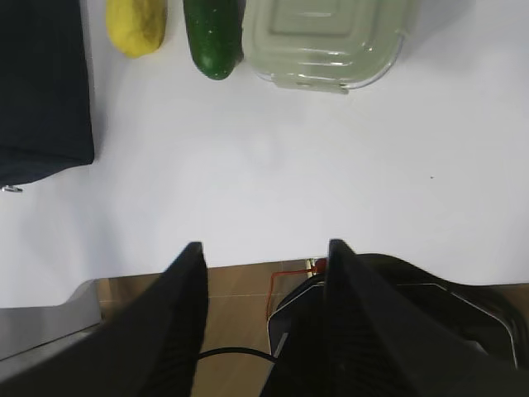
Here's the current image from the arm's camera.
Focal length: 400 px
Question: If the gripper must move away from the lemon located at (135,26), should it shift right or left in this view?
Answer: right

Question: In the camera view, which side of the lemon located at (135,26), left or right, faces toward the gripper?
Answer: right

